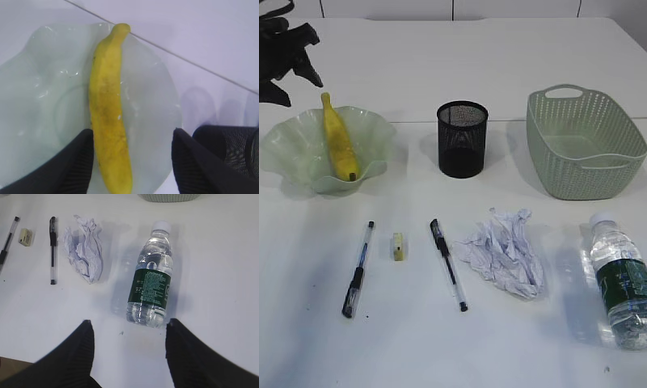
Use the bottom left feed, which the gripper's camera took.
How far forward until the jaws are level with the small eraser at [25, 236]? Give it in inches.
approximately 12.8 in
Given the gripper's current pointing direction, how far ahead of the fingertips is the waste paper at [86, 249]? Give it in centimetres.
approximately 23.9 cm
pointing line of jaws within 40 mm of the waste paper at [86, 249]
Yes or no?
no
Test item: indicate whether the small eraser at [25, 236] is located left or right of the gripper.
left
